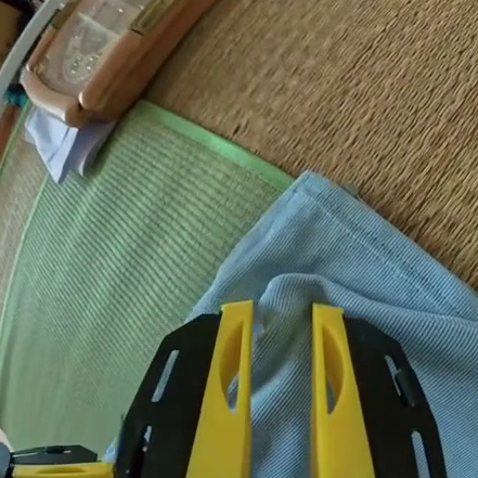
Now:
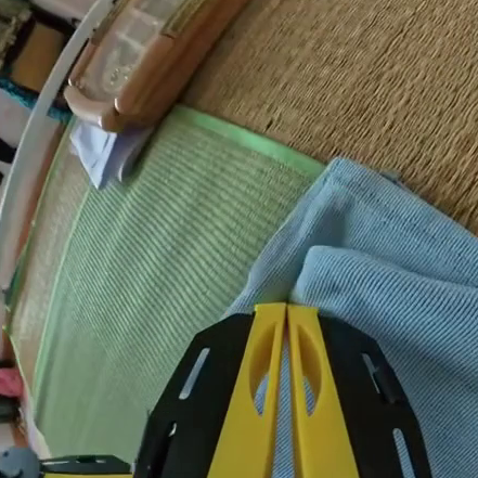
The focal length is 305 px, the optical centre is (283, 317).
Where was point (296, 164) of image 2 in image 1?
[262, 172]
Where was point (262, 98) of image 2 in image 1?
[230, 102]
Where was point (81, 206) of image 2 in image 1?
[38, 198]
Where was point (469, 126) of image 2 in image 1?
[425, 147]
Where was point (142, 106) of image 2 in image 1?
[107, 102]
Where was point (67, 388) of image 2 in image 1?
[29, 385]
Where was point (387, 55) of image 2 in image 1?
[354, 71]
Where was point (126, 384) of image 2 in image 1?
[92, 379]
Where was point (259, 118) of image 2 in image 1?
[226, 123]
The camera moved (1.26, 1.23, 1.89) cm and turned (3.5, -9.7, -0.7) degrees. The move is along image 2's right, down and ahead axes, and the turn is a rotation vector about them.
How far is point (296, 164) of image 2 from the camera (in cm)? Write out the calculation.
Same point in image 1: (262, 172)
Lens distortion: too large to triangulate
Depth by eye ≈ 19.6 cm
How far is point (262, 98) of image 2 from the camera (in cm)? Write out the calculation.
Same point in image 1: (230, 102)
Lens distortion: too large to triangulate
Depth by eye ≈ 21.3 cm
